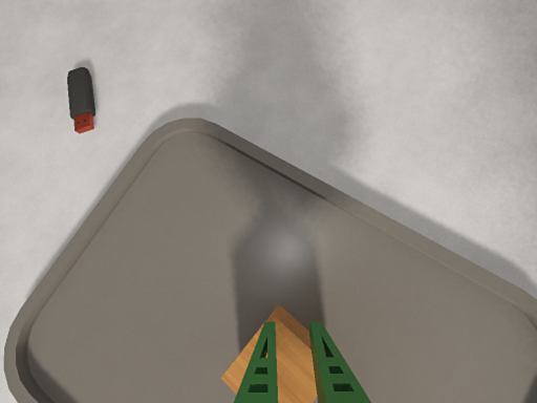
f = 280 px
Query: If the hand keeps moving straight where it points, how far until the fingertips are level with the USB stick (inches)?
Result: 5.3
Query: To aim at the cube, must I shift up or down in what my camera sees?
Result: down
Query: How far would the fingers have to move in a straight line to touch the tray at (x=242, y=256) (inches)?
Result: 2.2
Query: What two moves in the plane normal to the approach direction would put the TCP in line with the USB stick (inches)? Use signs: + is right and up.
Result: (-5.7, 2.8)
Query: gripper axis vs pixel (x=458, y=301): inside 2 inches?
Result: No
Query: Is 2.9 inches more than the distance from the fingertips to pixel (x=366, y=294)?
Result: Yes
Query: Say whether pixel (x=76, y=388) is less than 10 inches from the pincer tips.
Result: Yes
